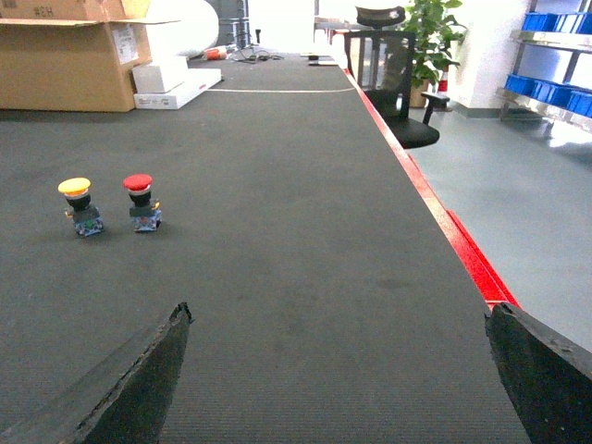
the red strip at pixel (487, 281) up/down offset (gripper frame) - 21.3 cm down.
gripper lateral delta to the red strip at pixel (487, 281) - 21.4 cm to the right.
